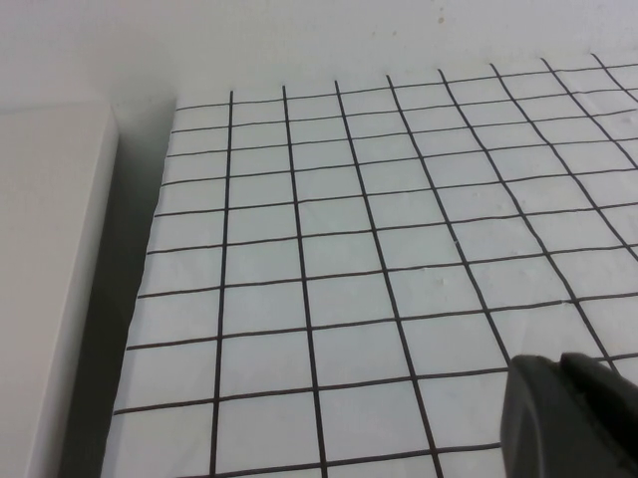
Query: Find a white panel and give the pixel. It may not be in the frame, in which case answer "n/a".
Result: 49,278
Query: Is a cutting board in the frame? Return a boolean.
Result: false
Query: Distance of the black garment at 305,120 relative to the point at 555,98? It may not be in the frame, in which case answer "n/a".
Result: n/a
